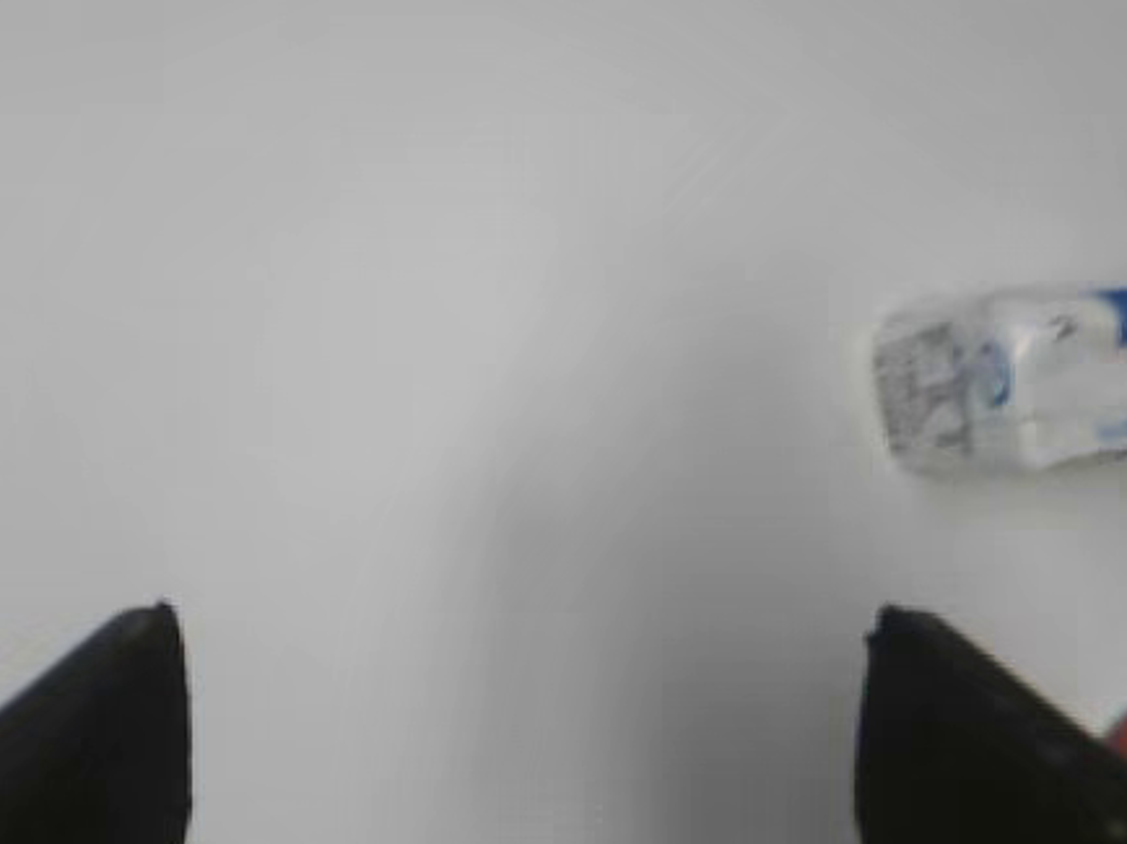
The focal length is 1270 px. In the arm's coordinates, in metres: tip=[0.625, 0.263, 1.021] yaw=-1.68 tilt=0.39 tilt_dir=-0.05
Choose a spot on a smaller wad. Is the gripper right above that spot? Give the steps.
Smaller wad: pixel (1001, 380)
Going straight down, the gripper lands at: (527, 488)
Offset right in the image ≈ 0.101 m
Offset up in the image ≈ 0.031 m
Image right, in the arm's axes = (cos(yaw), sin(yaw)) = (cos(-1.68), sin(-1.68)) = (-0.109, -0.994)
Image up, in the arm's axes = (-sin(yaw), cos(yaw)) = (0.994, -0.109)
Move = offset right × image right + offset up × image up = 0.101 × (-0.109, -0.994) + 0.031 × (0.994, -0.109) = (0.020, -0.104) m
New position = tip + move = (0.625, 0.263) + (0.020, -0.104) = (0.645, 0.159) m
Length of the move = √(0.020² + (-0.104)²) = 0.106 m
Lined up (within 0.02 m)? 0.106 ≥ 0.02, so no
